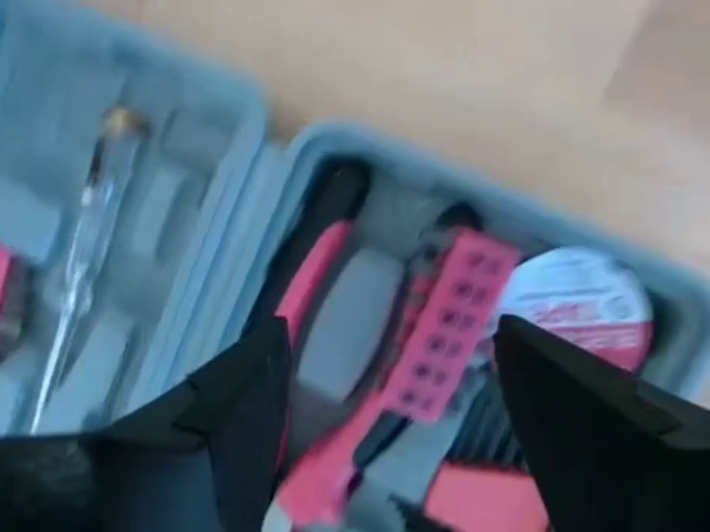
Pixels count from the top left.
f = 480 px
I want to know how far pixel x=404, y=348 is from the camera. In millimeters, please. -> 133
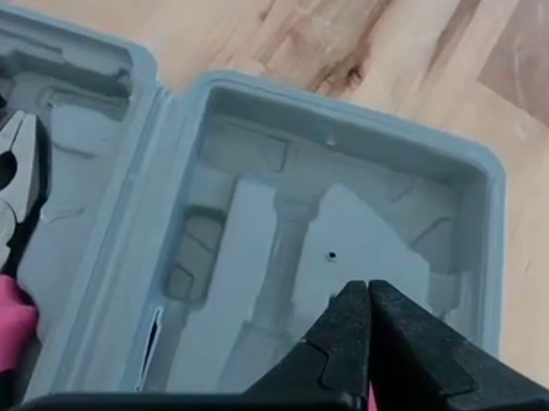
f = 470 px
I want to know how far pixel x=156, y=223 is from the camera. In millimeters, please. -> 148
